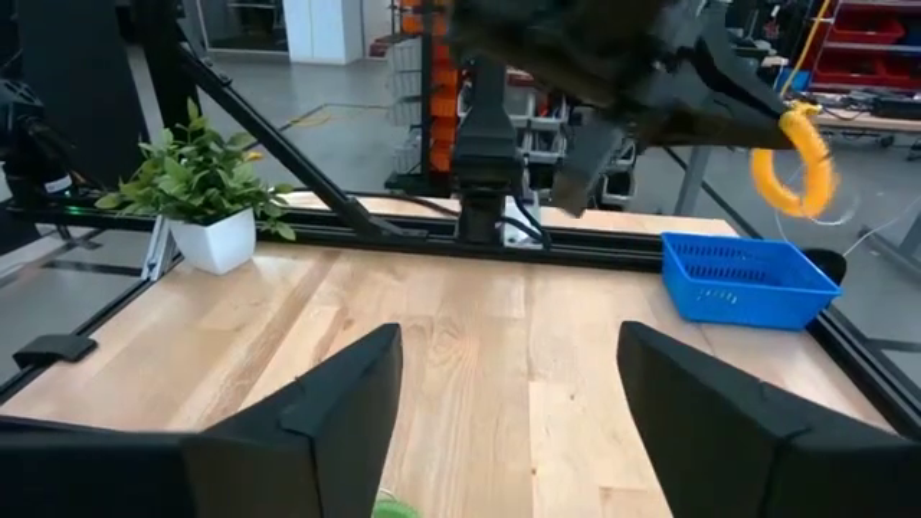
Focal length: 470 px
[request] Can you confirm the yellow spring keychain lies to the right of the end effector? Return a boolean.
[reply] True
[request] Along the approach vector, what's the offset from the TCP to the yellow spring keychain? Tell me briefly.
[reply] The approach-axis offset between the TCP and the yellow spring keychain is 0.151 meters.
